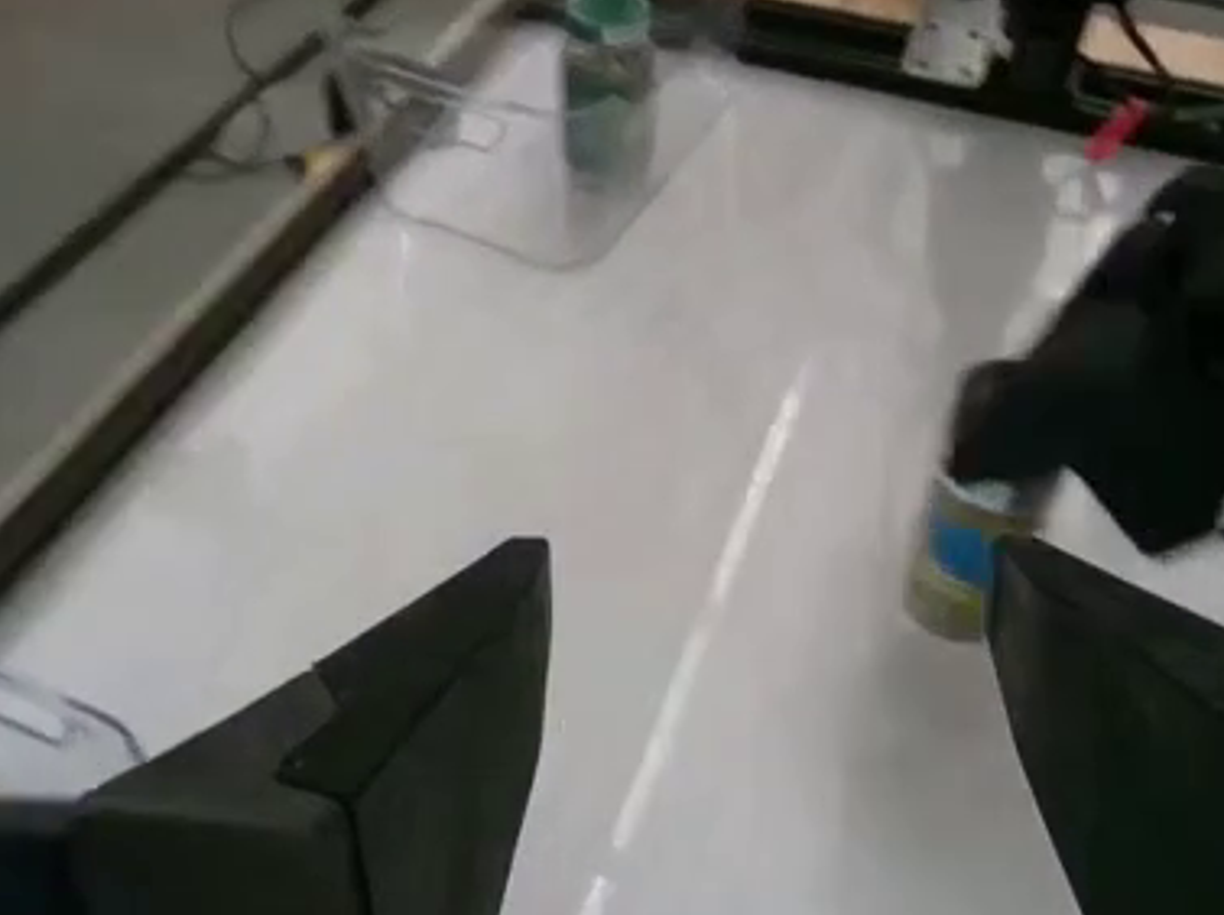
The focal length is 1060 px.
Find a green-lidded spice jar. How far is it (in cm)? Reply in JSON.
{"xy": [608, 56], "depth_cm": 57.1}
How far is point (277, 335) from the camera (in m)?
0.55
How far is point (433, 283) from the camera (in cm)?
58.0
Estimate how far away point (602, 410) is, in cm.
52.3
